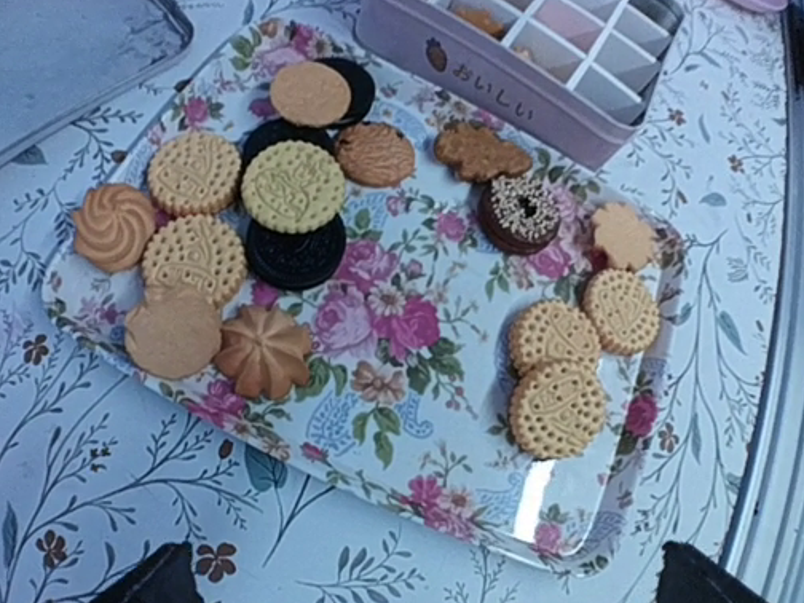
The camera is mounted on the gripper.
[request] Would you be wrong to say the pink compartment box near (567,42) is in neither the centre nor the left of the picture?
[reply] no
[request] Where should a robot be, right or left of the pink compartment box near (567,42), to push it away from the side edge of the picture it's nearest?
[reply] right
